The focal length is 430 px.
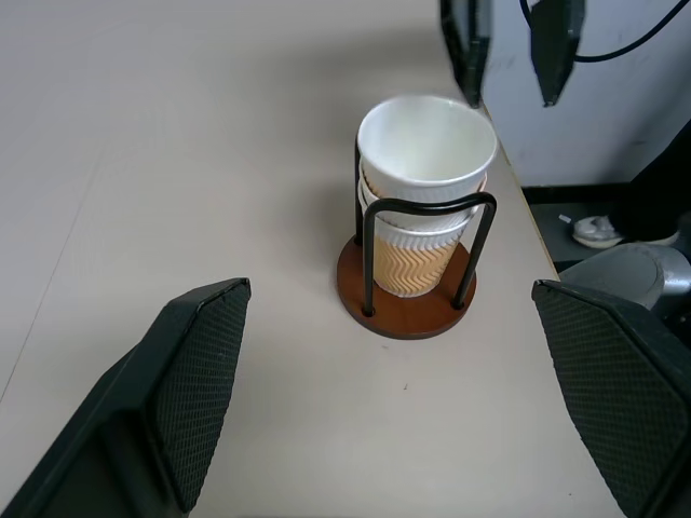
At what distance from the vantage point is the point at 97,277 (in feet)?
1.112

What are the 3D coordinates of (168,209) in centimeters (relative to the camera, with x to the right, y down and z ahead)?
(-15.7, -4.5, 37.7)

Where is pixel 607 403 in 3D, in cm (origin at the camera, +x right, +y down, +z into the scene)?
(4.6, 2.5, 7.4)

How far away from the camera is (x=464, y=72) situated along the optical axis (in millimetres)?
181

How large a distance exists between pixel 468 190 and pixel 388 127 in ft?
0.215

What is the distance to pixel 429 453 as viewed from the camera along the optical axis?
0.841 ft

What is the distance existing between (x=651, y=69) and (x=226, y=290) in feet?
3.591

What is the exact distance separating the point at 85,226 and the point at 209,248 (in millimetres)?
121

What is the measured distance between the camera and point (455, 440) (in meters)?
0.260

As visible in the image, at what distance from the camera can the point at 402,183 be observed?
215mm

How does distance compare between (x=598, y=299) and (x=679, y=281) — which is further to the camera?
(x=679, y=281)

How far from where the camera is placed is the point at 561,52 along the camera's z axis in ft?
0.618

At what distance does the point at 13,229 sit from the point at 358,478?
36.2 centimetres

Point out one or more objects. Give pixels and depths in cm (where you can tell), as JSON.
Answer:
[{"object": "black wire arches", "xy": [427, 206]}, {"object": "tan cups", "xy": [423, 146], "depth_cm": 25.9}]

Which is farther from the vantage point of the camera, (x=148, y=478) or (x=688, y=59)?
(x=688, y=59)

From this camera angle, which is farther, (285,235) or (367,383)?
(285,235)

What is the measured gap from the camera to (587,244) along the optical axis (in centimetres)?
109.8

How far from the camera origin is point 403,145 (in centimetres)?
25.8
